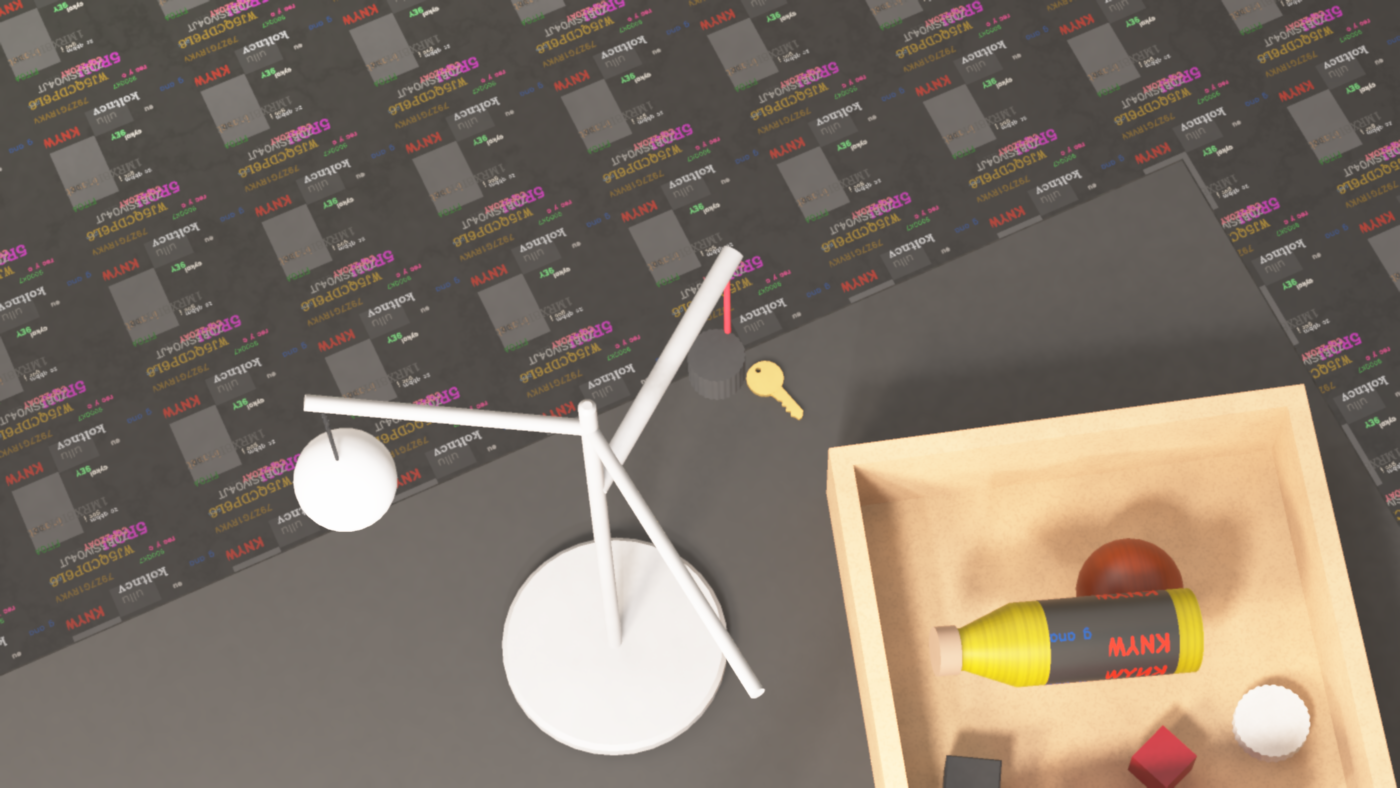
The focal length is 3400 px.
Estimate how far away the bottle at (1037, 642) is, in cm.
204.7
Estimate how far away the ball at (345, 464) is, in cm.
186.7
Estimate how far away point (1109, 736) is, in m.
2.108
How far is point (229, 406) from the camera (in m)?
3.133
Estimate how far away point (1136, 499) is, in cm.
217.0
